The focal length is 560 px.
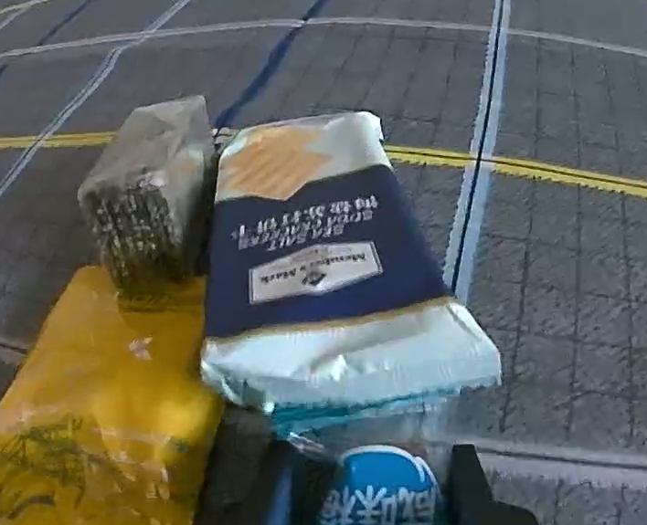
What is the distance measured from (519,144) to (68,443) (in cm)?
17.6

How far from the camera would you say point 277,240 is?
0.452 feet

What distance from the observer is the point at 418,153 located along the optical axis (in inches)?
7.82

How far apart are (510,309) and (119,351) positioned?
10.4cm

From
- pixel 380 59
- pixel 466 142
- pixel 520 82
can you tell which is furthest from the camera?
pixel 380 59

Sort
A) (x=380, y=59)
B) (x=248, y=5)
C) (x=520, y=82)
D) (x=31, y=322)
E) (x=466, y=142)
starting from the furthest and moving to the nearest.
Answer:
(x=248, y=5), (x=380, y=59), (x=520, y=82), (x=466, y=142), (x=31, y=322)

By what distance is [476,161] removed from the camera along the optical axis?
0.631ft

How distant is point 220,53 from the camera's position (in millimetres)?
276

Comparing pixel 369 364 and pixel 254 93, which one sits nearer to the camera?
pixel 369 364

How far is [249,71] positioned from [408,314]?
184 mm

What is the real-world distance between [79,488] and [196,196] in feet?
0.283

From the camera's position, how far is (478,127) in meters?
0.206

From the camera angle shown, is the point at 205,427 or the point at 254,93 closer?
the point at 205,427

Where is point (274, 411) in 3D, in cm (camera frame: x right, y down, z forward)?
(-1.0, 3.1, 11.3)

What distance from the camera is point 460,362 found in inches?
4.16

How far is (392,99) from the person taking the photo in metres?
0.224

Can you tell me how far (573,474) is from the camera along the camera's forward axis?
0.116m

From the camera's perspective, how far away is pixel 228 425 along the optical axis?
0.137m

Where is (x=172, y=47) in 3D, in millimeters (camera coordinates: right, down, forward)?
(-86, -122, 292)

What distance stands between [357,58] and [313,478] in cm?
20.2

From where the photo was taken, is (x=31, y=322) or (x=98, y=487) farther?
(x=31, y=322)

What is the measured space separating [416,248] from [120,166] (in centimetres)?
8.0

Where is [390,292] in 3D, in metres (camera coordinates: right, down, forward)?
(0.014, 0.006, 0.118)
